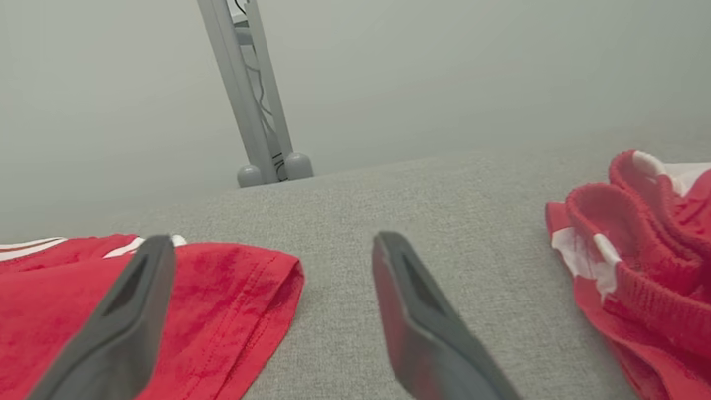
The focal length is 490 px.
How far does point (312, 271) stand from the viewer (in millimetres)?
306

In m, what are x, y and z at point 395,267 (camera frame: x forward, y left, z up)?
(0.101, -0.007, -0.013)

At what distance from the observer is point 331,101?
697 mm

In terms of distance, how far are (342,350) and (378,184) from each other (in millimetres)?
170

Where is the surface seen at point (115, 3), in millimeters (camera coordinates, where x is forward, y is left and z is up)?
(588, 310, 256)

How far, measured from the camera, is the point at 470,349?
0.278 feet

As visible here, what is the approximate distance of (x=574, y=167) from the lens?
37.0cm

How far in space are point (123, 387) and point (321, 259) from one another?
241 millimetres

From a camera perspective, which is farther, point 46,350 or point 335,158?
point 335,158

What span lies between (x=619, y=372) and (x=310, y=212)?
209mm

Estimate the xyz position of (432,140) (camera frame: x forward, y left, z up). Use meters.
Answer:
(0.736, -0.107, 0.085)

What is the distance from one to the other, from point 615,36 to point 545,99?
0.108 m

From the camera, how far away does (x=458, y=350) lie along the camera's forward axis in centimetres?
8.5

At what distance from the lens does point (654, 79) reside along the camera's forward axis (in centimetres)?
70.1

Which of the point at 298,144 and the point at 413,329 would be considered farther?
the point at 298,144

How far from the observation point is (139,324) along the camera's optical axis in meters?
0.079

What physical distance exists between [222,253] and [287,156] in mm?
491

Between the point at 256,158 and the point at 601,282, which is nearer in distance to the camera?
the point at 601,282

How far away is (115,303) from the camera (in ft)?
0.268

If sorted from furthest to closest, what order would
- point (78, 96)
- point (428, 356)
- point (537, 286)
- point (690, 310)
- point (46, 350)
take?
point (78, 96), point (537, 286), point (46, 350), point (690, 310), point (428, 356)

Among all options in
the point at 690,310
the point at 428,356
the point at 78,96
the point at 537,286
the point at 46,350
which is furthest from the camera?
the point at 78,96

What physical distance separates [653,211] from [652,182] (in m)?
0.015

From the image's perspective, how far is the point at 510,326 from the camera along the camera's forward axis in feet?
0.818
